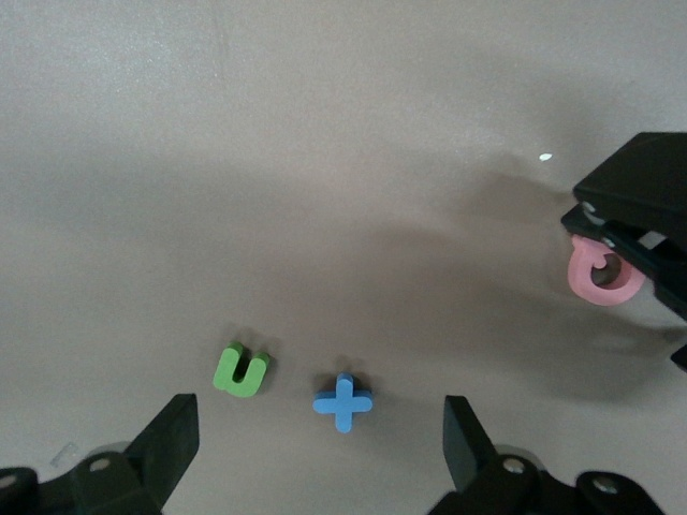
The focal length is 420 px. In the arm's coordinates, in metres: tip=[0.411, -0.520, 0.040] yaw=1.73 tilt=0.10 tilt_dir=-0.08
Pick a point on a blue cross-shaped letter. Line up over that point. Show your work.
Blue cross-shaped letter: at (344, 401)
Where the gripper would land: (329, 365)
Gap right in the image ≈ 0.007 m
Gap up in the image ≈ -0.016 m
Image right, in the arm's axes = (cos(yaw), sin(yaw)) = (cos(1.73), sin(1.73)) = (-0.159, 0.987)
Image up, in the arm's axes = (-sin(yaw), cos(yaw)) = (-0.987, -0.159)
Move = gap right × image right + gap up × image up = 0.007 × (-0.159, 0.987) + (-0.016) × (-0.987, -0.159) = (0.015, 0.009) m
Goal = tip + move = (0.411, -0.520) + (0.015, 0.009) = (0.426, -0.511) m
Distance to move = √(0.015² + 0.009²) = 0.017 m
Already lined up (within 0.02 m)? 0.017 < 0.02, so yes
